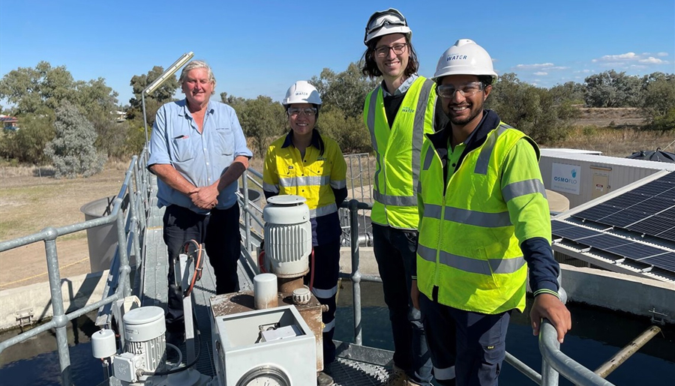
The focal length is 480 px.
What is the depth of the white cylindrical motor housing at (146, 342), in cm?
242.2
